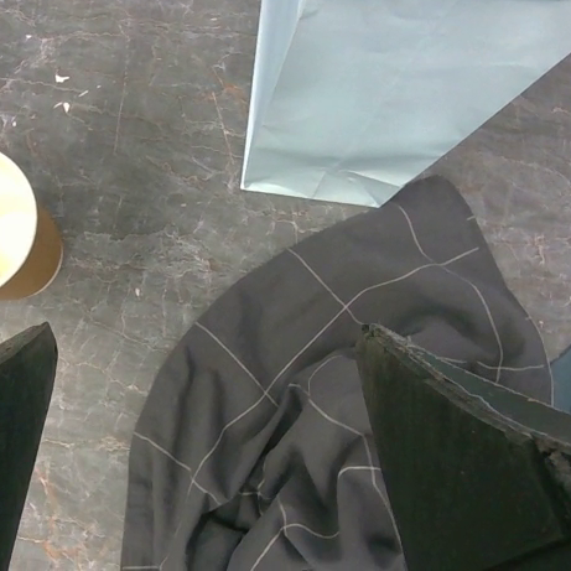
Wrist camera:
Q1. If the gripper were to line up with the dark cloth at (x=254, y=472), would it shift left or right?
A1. I'd say right.

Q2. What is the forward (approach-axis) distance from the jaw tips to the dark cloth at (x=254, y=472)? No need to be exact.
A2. The dark cloth at (x=254, y=472): 0.04 m.

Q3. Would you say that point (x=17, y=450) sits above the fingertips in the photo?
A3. No.

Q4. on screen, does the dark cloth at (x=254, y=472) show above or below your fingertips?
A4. In the picture, the dark cloth at (x=254, y=472) is below the fingertips.

